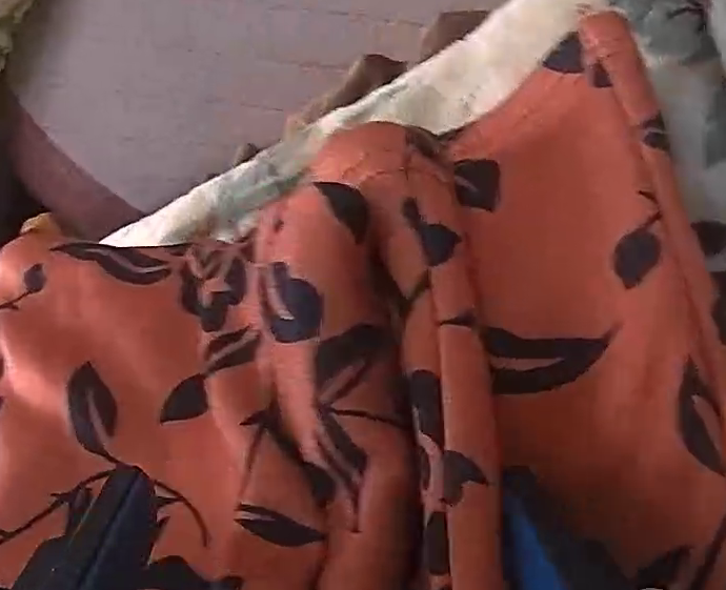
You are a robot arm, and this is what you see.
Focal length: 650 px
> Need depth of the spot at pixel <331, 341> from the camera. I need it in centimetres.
12.8
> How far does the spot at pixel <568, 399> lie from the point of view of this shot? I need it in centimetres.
12.2
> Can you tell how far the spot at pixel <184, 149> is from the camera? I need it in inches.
14.6
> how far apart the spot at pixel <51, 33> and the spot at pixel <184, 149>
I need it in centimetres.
11.1
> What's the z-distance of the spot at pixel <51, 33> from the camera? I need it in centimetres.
33.1
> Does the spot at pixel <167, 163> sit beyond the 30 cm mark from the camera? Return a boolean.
True
